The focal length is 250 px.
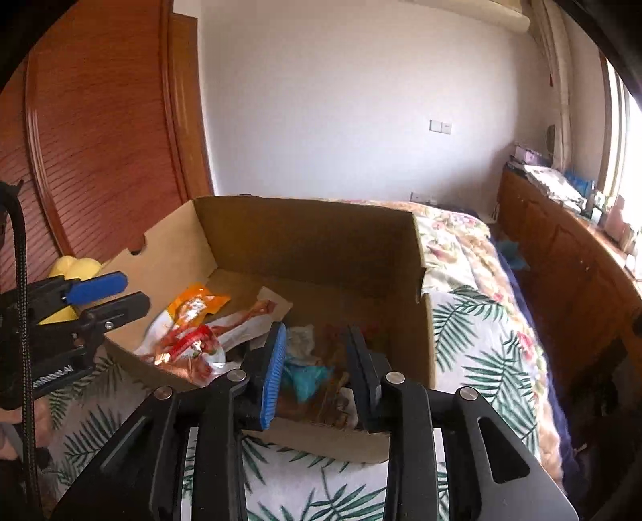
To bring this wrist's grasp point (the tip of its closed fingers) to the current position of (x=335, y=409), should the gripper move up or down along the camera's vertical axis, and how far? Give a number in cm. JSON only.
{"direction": "down", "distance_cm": 9.7}

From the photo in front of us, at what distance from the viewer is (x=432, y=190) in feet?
5.740

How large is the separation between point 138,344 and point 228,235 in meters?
0.200

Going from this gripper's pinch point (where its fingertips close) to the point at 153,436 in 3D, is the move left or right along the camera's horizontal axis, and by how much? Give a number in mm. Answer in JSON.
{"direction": "left", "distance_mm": 45}

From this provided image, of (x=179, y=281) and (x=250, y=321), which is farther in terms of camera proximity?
(x=179, y=281)

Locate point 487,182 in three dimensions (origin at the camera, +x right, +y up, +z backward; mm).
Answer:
(1396, 674, -1554)

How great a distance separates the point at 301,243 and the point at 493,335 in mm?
287

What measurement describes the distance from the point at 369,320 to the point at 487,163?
1948mm

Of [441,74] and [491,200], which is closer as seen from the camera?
[441,74]

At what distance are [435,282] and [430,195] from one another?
4.386 feet

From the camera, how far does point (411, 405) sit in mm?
61

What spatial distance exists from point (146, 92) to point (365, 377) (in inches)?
48.77

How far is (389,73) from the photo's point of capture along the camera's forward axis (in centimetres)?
128.8

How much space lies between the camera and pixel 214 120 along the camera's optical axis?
5.771 ft

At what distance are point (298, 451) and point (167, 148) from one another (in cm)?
124.7

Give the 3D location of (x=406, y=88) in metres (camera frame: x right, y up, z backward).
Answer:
(0.650, 1.254, -1.327)

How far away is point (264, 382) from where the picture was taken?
2.95 inches

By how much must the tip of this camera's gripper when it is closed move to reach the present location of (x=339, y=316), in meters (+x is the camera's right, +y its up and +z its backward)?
(0.030, -0.027, -0.173)

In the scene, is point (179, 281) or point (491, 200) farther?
point (491, 200)

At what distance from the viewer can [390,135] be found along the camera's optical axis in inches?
62.31

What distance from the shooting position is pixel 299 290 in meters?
0.343

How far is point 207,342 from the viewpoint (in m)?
0.239

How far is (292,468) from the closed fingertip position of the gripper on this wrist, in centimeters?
14.2

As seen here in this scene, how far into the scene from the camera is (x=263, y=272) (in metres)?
0.368

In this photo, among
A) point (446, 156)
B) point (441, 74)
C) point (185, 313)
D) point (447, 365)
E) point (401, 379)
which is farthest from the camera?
point (446, 156)

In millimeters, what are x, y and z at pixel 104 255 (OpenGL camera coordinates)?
(-798, 40, -690)

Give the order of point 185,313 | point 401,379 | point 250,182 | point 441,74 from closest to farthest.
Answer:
point 401,379, point 185,313, point 441,74, point 250,182
